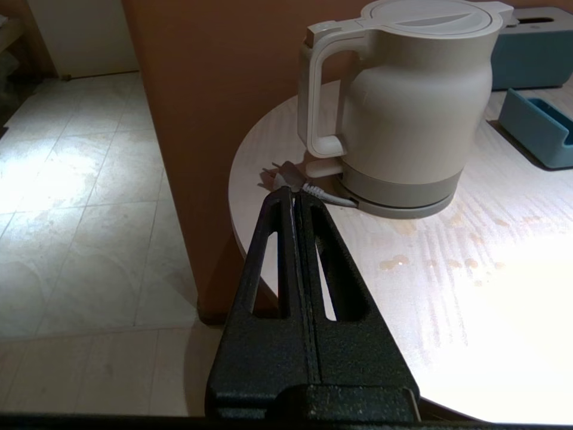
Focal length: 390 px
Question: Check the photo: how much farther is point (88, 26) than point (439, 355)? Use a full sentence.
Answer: The depth of point (88, 26) minus the depth of point (439, 355) comes out to 2267 mm.

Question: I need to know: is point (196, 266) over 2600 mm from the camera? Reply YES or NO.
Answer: NO

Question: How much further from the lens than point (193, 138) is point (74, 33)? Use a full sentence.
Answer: Point (74, 33) sits deeper in the scene than point (193, 138), by 1810 mm.

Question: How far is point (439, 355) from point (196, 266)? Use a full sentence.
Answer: distance from point (439, 355) to point (196, 266) is roughly 838 mm

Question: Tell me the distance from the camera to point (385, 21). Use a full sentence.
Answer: Seen from the camera, point (385, 21) lies at a depth of 362 mm.

